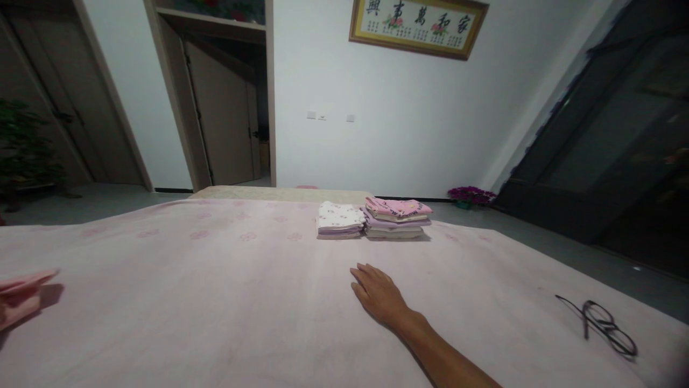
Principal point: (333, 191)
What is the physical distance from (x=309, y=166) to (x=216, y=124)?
1.182m

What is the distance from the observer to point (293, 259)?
0.466 metres

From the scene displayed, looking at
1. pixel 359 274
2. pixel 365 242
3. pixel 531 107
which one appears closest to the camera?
pixel 359 274

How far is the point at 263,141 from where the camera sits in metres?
2.602

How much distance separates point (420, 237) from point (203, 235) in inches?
29.46

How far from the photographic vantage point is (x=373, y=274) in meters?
0.403

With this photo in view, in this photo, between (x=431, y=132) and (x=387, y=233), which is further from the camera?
(x=431, y=132)

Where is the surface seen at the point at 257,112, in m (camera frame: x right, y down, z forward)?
(-1.043, -1.432, 2.308)

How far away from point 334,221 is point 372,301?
0.968 ft

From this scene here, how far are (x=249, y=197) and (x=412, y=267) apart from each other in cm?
82.9

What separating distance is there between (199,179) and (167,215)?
1667mm

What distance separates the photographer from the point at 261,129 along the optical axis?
98.72 inches

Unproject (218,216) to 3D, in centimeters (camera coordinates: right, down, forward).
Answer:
(-45.5, 13.1, 66.5)

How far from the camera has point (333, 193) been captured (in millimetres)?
1070

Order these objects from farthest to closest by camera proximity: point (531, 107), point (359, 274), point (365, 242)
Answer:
point (531, 107) > point (365, 242) > point (359, 274)

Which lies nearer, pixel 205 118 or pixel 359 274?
pixel 359 274

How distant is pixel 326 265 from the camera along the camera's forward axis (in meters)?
0.452

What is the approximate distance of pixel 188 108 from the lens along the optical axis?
1.580 m

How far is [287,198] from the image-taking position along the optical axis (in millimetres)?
907

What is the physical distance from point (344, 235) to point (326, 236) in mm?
60

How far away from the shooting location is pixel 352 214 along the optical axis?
607mm

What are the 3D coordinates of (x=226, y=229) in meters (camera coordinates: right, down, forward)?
(-0.372, 0.173, 0.584)
